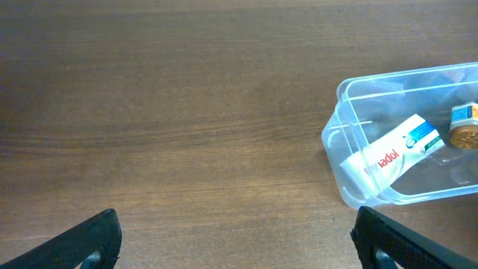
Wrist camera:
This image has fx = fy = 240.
In the approach direction, what's the distance between the fingertips and the gold lid at 464,140 in inches? Roughly is fine.

About 8 inches

In which direction and by how much should the end effector translate sideways to align with the gold lid at 464,140 in inches? Roughly is fine.

Right 12 inches

